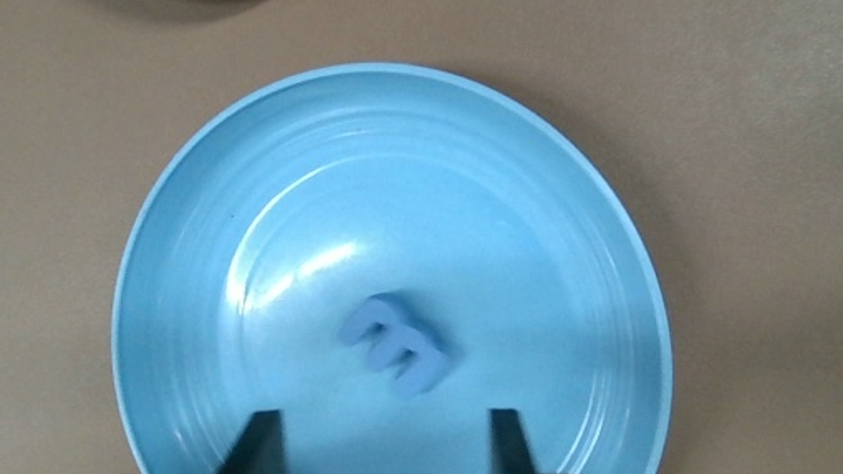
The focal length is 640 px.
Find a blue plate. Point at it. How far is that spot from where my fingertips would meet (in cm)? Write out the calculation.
Where the fingertips would meet: at (385, 438), depth ~ 16.4 cm
Blue plate: at (351, 184), depth ~ 23.8 cm
Forward = object depth - fingertip depth = 23.8 - 16.4 = 7.4 cm
Right of the fingertips ~ -1.7 cm
Down from the fingertips ~ -6.7 cm
Distance = sqrt(forward**2 + right**2 + down**2) = sqrt(7.4**2 + (-1.7)**2 + (-6.7)**2) = 10.1 cm
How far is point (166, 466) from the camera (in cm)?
23.4
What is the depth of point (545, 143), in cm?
20.6
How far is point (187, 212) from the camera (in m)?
0.238
